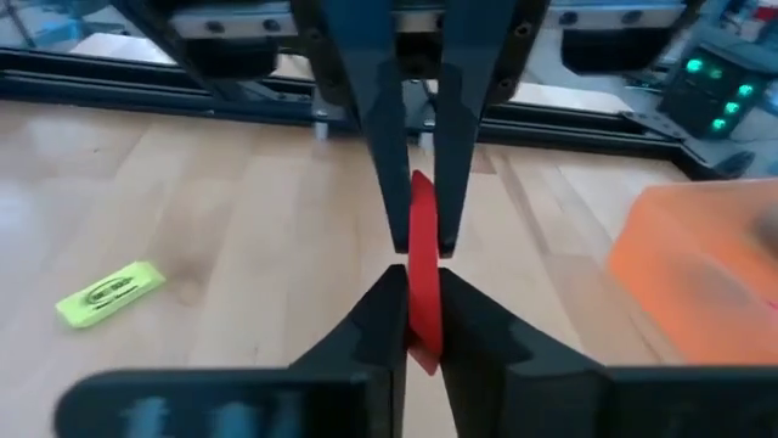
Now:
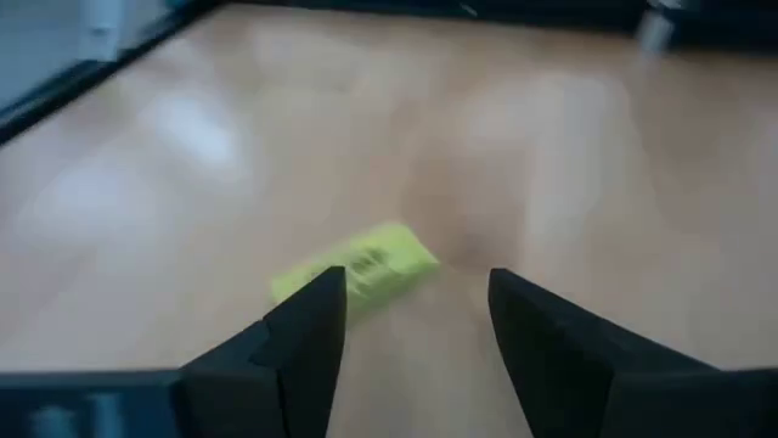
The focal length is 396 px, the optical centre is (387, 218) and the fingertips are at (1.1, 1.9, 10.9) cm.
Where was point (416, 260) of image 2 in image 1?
[152, 279]
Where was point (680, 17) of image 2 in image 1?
[332, 122]
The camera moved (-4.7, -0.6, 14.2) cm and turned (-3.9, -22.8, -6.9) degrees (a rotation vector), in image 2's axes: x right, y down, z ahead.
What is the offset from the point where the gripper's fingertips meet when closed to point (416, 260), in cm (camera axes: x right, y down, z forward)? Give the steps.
Match in image 1: (152, 279)
Lens distortion: small
Without the rotation = (152, 279) rotated by (3.9, 22.8, 6.9) degrees = (329, 229)
Disparity in x = 329 - 416 = -87 px
Pixels from centre = 329 - 387 = -58 px
Depth = (focal length * move right - pixels from centre * move ahead) / disparity = (396 * (-4.7) - (-58) * 14.2) / (-87) = (-1861.2 - (-823.6)) / (-87) = -1037.6 / (-87) = 11.9 cm
Right of the camera = (x - centre x) * depth / focal length = (416 - 387) * 11.9 / 396 = 0.9 cm
Down from the camera = (y - centre y) * depth / focal length = (260 - 218) * 11.9 / 396 = 1.3 cm
From the fingertips = (right, down, depth) - fingertips = (0.9, 1.3, 11.9) - (1.1, 1.9, 10.9) = (-0.2, -0.6, 1.0) cm
Between the fingers? maybe
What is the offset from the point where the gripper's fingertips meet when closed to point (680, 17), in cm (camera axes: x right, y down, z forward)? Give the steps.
Match in image 1: (332, 122)
Lens distortion: small
Without the rotation = (332, 122) rotated by (3.9, 22.8, 6.9) degrees = (507, 93)
Disparity in x = 507 - 680 = -173 px
Pixels from centre = 507 - 387 = 120 px
Depth = (focal length * move right - pixels from centre * move ahead) / disparity = (396 * (-4.7) - 120 * 14.2) / (-173) = (-1861.2 - 1704) / (-173) = -3565.2 / (-173) = 20.6 cm
Right of the camera: about 15.4 cm
Down from the camera: about -10.6 cm
From the fingertips = (right, down, depth) - fingertips = (15.4, -10.6, 20.6) - (1.1, 1.9, 10.9) = (14.3, -12.5, 9.7) cm
Between the fingers? no
